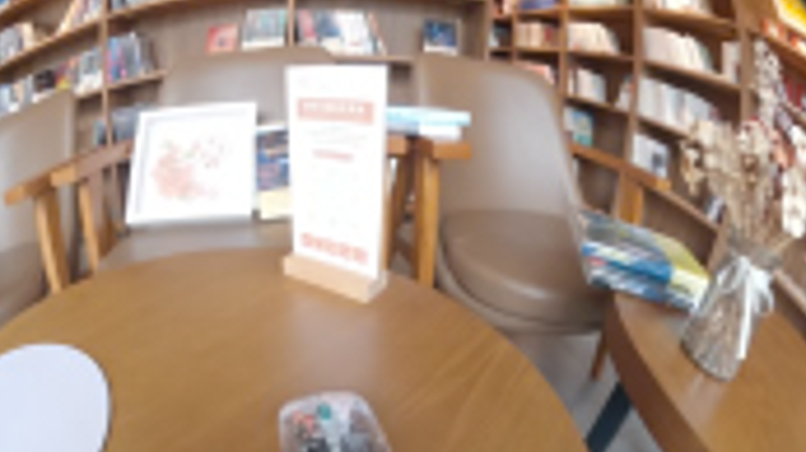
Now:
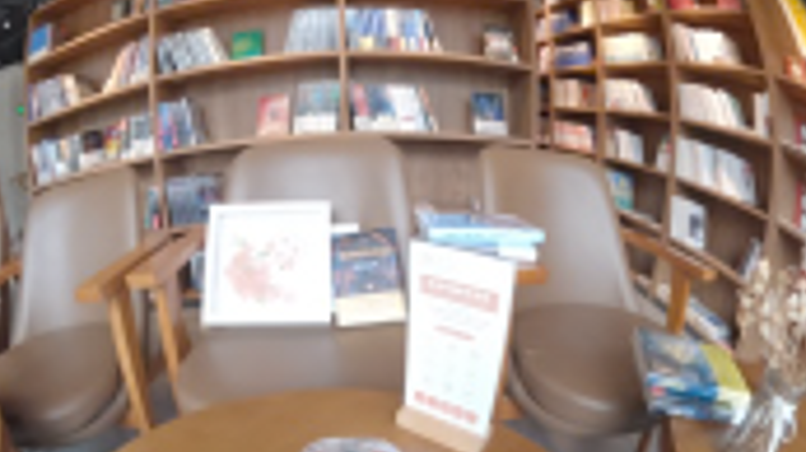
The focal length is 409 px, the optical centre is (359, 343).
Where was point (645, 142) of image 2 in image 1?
[607, 81]
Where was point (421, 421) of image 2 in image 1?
[310, 268]
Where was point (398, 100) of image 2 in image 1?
[346, 25]
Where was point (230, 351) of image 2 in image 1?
[148, 246]
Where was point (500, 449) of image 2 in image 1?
[398, 297]
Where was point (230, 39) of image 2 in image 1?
out of view
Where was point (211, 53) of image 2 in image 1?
out of view
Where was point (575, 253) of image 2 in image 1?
[516, 158]
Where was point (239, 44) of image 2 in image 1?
out of view
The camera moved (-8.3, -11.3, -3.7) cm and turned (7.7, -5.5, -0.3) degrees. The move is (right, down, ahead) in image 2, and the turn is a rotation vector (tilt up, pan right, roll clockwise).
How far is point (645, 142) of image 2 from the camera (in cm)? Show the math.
In image 1: (607, 81)
Lens distortion: too large to triangulate
Depth ≈ 201.0 cm
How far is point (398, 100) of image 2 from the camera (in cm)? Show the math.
In image 1: (346, 25)
Lens distortion: too large to triangulate
Depth ≈ 156.6 cm
